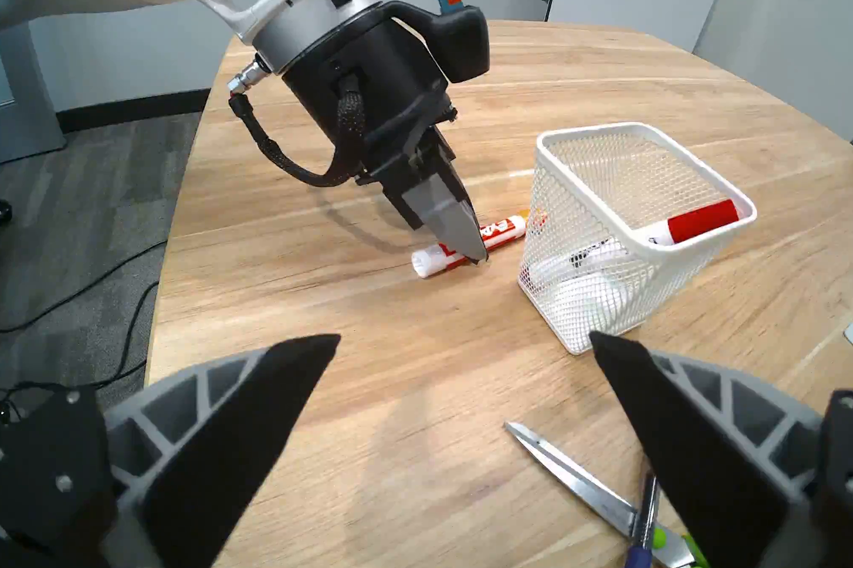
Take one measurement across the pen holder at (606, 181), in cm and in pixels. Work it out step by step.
Actual size ≈ 13.3 cm
Edge pixels: (523, 290), (681, 146)
Size in pixels = √((681 − 523)² + (290 − 146)²) = 214 px
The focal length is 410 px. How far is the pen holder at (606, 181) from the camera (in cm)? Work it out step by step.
Depth = focal length × actual size / size in pixels = 410 × 13.3 / 214 = 25.5 cm
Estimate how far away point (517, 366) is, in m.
0.241
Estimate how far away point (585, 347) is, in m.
0.243
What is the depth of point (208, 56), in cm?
167.6
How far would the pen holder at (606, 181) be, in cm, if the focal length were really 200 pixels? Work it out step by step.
Depth = focal length × actual size / size in pixels = 200 × 13.3 / 214 = 12.4 cm
